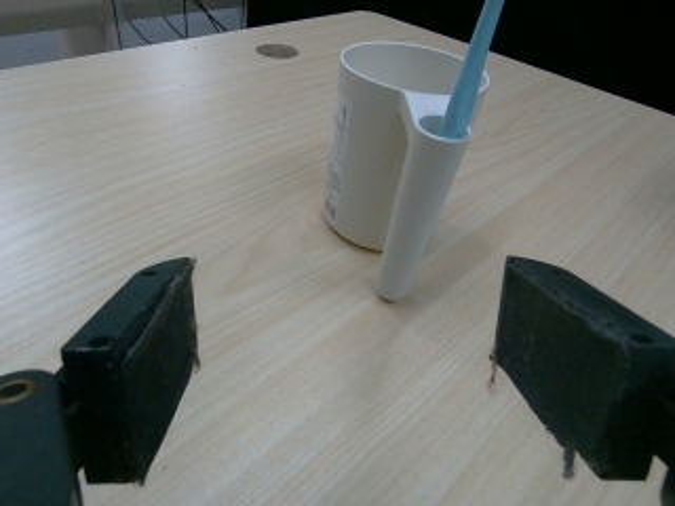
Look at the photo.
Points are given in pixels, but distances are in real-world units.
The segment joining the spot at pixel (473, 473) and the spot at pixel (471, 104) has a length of 14.1 cm.
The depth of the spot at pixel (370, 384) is 20.3 cm.
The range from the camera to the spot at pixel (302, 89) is 44.0 cm.
